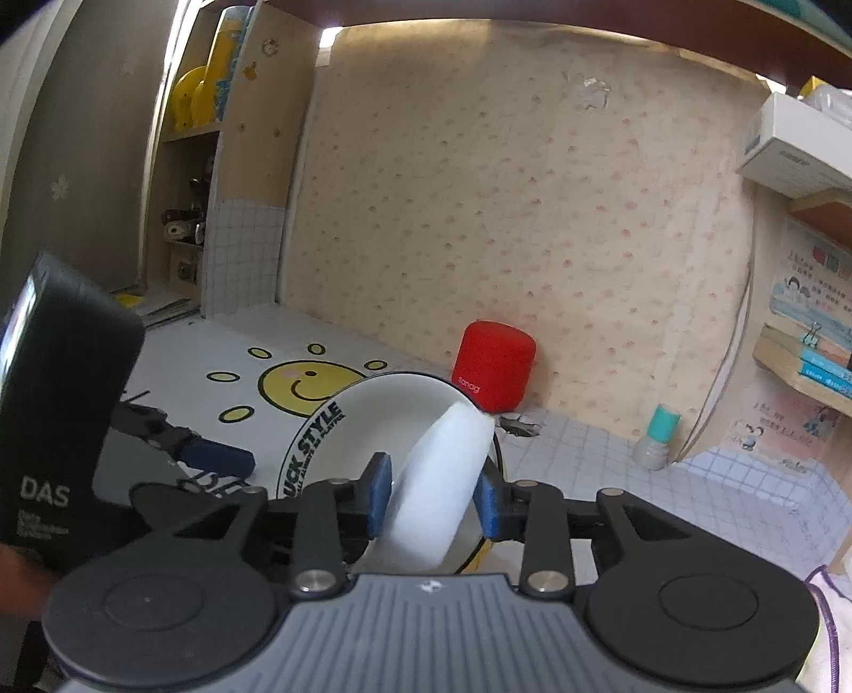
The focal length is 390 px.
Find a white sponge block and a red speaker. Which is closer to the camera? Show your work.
White sponge block: pixel (433, 489), depth ≈ 10.3 cm
Red speaker: pixel (495, 359), depth ≈ 37.7 cm
Depths: 10.3 < 37.7
Closer: white sponge block
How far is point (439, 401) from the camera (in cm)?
18.3
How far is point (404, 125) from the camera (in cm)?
40.8
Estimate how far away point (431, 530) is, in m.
0.10
